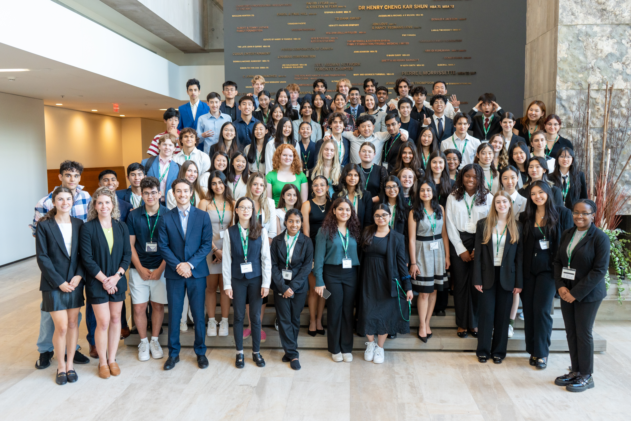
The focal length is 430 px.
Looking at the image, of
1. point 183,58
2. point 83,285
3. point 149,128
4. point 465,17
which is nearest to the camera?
point 83,285

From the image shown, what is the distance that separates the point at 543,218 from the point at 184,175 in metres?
3.52

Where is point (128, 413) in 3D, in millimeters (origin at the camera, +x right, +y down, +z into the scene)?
(-1425, 1547, 3311)

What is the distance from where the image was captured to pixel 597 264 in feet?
11.5

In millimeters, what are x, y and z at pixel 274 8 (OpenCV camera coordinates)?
(-854, -4187, 9008)

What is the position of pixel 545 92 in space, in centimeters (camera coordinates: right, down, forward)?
(352, -180, 663)

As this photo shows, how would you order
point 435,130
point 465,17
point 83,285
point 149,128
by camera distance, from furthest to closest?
point 149,128
point 465,17
point 435,130
point 83,285

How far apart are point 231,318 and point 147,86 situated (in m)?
6.51

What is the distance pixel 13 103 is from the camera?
27.7 feet

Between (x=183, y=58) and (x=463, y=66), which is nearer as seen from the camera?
(x=463, y=66)

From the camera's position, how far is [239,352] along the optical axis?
13.5ft

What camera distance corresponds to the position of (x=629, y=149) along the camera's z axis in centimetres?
610

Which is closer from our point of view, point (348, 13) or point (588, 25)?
point (588, 25)

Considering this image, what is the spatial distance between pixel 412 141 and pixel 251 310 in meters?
2.56

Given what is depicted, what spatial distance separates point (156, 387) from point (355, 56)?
7.31 metres

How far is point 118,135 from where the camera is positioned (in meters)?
15.1

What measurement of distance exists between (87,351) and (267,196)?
2.46 metres

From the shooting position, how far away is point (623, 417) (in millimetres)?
3238

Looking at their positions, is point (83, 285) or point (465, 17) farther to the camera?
point (465, 17)

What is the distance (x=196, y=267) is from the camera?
4.01 m

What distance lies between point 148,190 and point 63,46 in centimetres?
367

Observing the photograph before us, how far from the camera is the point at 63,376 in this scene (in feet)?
12.4

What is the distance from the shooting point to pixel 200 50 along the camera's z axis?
12086 millimetres
